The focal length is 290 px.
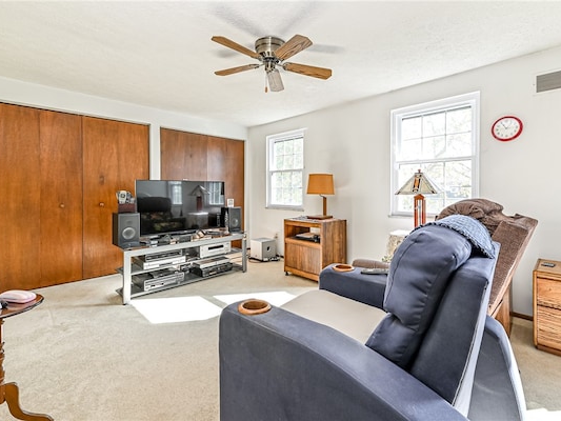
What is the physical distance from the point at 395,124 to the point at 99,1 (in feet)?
9.73

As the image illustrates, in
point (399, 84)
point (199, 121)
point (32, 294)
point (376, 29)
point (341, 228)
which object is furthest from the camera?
point (199, 121)

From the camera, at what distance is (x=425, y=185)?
262 cm

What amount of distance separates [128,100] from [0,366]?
342cm

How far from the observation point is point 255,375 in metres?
1.09

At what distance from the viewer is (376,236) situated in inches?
143

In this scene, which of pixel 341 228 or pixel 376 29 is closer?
pixel 376 29

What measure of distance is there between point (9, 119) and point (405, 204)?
14.9 feet

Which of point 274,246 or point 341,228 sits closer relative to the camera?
point 341,228

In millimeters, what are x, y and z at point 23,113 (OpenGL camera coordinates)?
(-2861, 1089, -3406)

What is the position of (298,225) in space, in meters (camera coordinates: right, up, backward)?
(0.25, -0.21, -3.97)

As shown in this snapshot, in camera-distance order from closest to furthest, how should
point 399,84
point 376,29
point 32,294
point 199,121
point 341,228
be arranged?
point 32,294 < point 376,29 < point 399,84 < point 341,228 < point 199,121

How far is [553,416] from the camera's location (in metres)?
1.44

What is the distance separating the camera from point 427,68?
2786mm

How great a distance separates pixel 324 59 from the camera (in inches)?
105

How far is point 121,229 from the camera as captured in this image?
10.3 ft

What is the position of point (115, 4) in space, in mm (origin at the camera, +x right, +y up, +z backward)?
(-1058, 1324, -1935)

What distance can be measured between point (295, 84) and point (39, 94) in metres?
2.89

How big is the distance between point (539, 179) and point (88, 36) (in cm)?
389

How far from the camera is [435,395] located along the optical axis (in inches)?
30.4

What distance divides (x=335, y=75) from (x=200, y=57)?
4.34 feet

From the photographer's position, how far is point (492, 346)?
1169 mm

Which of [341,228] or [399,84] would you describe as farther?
[341,228]
